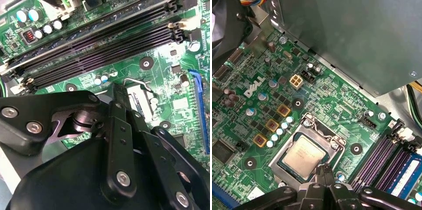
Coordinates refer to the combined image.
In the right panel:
- Can you tell how far the socket located at column 323, row 132 is from the camera in metres? Return JSON.
- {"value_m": 0.175}
- How far does the memory stick located at column 406, row 173 lie from the point of view of this shot in metres? Return JSON.
- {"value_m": 0.158}
- For this image, determine the depth of the cpu located at column 303, row 156. Give it in metres. Return JSON.
- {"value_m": 0.167}
- If I'm looking through this camera, how far away is the big grey metal box located at column 357, row 39 in metres? Return JSON.
- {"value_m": 0.129}
